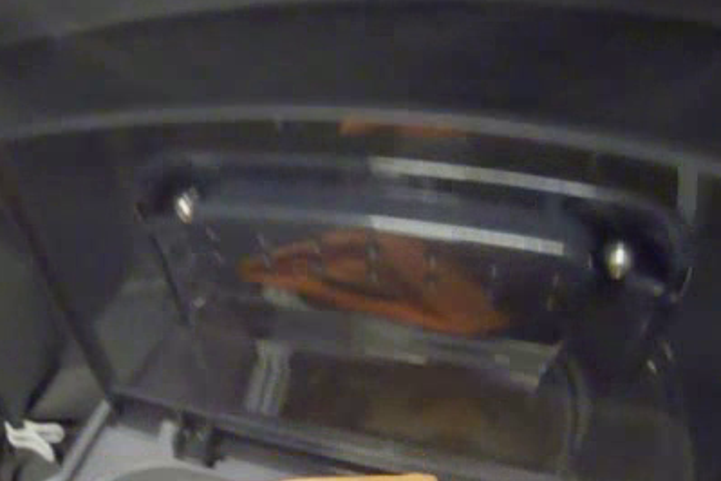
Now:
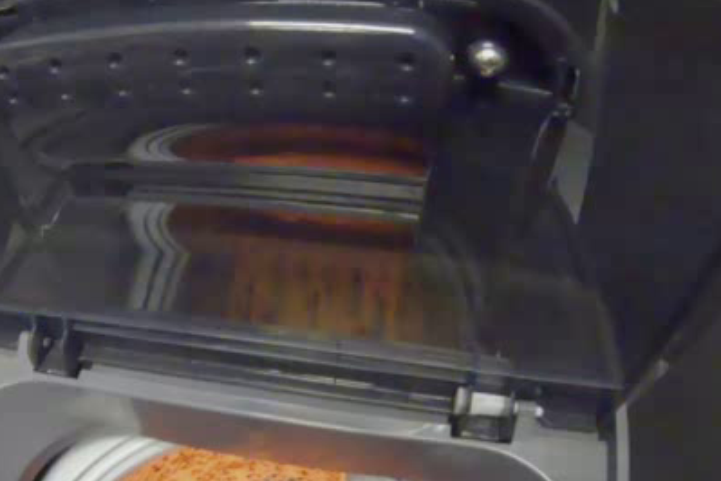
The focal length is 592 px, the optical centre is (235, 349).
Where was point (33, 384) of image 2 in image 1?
[171, 468]
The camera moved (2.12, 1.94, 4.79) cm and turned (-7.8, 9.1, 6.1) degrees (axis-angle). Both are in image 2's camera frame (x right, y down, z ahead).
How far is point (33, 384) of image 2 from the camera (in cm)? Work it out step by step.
Match in image 1: (171, 468)
Lens distortion: too large to triangulate
Depth ≈ 33.2 cm
